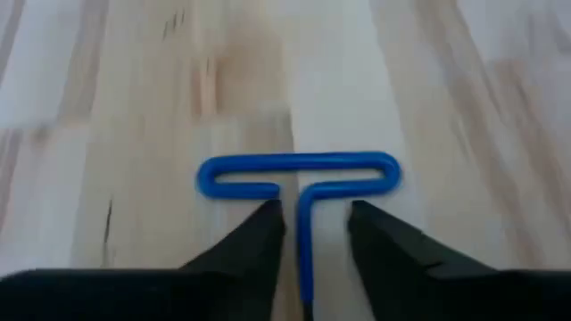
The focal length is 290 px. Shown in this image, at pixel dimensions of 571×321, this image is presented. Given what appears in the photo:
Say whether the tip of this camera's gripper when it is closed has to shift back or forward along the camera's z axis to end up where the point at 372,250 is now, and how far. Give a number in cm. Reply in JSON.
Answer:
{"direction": "back", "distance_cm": 2.7}

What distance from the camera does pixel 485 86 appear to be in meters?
0.117

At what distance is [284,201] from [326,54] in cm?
6.5

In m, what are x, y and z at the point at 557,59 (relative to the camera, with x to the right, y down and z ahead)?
(0.113, -0.043, 0.121)

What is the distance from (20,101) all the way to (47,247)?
62 mm

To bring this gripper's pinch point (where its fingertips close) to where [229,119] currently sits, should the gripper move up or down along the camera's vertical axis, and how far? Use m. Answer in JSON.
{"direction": "up", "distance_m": 0.035}

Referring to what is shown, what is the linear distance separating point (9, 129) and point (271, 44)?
10.9 centimetres

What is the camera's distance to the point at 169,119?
0.364 ft

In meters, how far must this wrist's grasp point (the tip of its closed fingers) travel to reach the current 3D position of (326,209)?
0.009

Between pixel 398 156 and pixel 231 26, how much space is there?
9.0cm

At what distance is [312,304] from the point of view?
0.091m

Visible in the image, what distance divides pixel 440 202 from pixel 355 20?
86mm

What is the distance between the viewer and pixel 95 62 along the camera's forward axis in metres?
0.121

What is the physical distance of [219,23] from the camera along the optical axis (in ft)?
0.420

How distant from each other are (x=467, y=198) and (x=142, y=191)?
0.116 m

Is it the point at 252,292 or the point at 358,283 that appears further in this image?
the point at 358,283

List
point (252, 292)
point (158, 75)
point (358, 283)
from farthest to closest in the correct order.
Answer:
point (158, 75), point (358, 283), point (252, 292)

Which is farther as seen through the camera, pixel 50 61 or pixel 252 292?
pixel 50 61

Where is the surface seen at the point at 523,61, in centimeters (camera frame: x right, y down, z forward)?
(9.9, -4.2, 12.1)

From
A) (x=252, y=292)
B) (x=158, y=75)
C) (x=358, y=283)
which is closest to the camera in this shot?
(x=252, y=292)

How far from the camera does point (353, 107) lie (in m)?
0.114

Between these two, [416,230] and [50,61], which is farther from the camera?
[50,61]

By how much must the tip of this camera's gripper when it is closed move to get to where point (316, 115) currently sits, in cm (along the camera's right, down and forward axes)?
(0.0, -3.6, 0.3)

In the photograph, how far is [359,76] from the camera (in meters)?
0.119

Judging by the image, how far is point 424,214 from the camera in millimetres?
101

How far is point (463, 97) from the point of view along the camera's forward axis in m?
0.116

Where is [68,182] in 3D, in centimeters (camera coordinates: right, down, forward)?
(-8.0, 0.7, 10.3)
